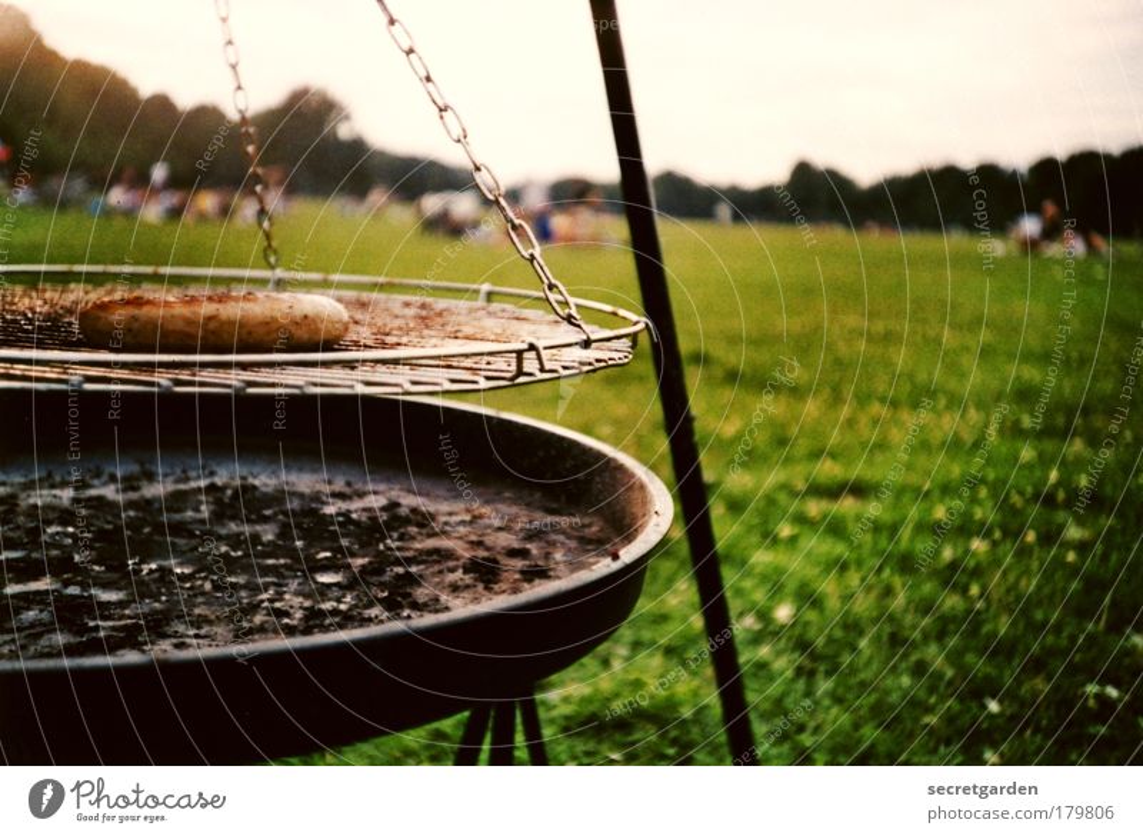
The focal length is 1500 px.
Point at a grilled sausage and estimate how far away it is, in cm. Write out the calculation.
Position in the image: (213, 323)
Endpoints: (79, 323), (347, 320)
Apparent span = sqrt((347 - 79)**2 + (323 - 320)**2) = 268 px
Actual span ~ 15.0 cm
Distance = focal length * actual span / apparent span = 1500 * 15.0 / 268 = 84.0 cm
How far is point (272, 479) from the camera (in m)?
1.061
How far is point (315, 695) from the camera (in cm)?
72.9
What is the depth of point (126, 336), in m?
0.829
